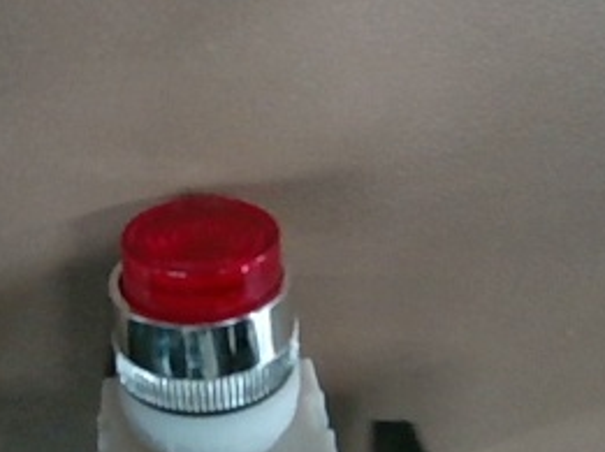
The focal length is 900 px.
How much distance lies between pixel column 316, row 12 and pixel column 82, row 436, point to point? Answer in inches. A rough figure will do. 3 in
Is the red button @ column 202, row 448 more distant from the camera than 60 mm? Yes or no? yes
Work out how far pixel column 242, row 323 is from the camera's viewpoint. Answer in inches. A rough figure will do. 5 in
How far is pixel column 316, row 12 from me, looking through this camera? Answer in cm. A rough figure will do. 13 cm
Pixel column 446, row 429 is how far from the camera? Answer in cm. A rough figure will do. 17 cm
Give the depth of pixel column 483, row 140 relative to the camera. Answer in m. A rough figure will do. 0.15 m
